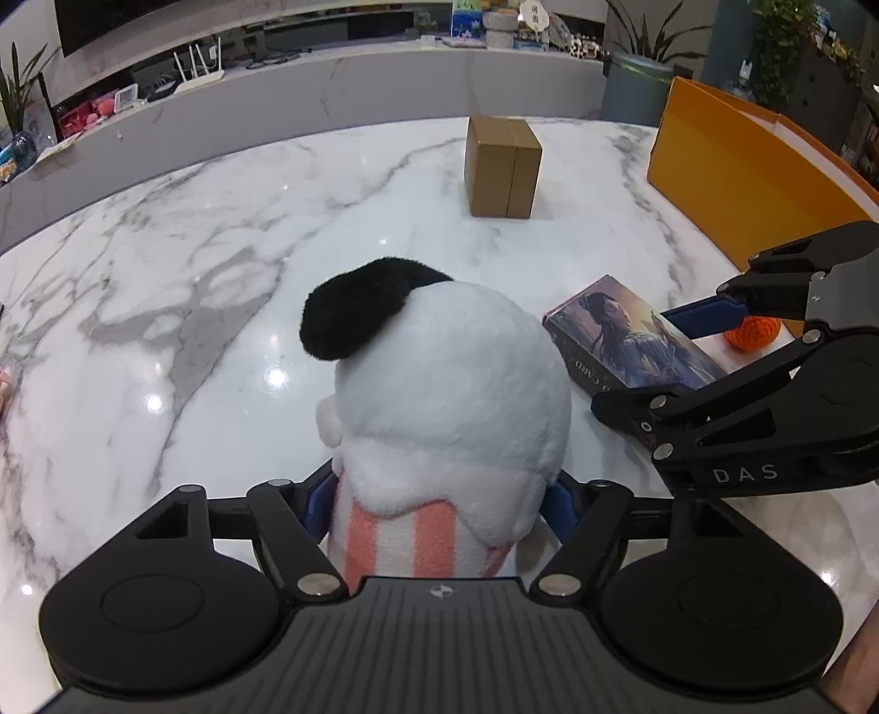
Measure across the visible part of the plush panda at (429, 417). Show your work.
Actual size ≈ 7.1 cm
Edges: (319, 431), (570, 400)
Size in pixels = √((570 - 319)² + (431 - 400)²) = 253 px
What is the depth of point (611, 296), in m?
0.193
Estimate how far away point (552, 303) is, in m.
0.222
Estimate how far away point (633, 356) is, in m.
0.170
